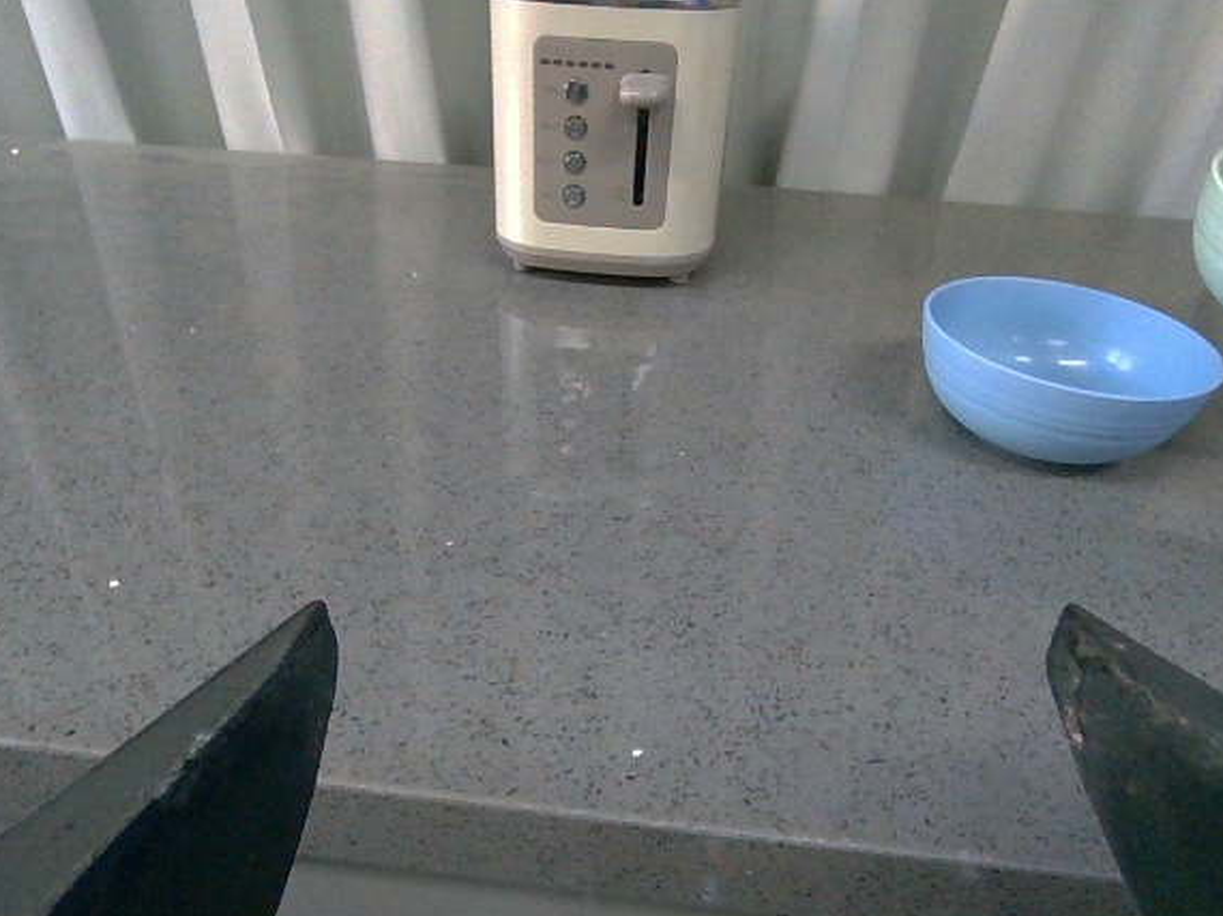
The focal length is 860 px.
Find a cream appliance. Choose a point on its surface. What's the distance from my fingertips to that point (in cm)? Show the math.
Where the fingertips would meet: pixel (679, 635), depth ≈ 10.2 cm
Cream appliance: pixel (612, 50), depth ≈ 48.9 cm
Forward = object depth - fingertip depth = 48.9 - 10.2 = 38.7 cm
Right of the fingertips ≈ -0.4 cm
Down from the fingertips ≈ -25.3 cm
Straight-line distance = √(forward² + right² + down²) = √(38.7² + (-0.4)² + (-25.3)²) = 46.2 cm
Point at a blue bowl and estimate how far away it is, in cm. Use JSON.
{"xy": [1018, 378], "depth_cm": 36.1}
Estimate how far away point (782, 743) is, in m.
0.27
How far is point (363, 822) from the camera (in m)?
0.25
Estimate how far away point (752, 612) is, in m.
0.31
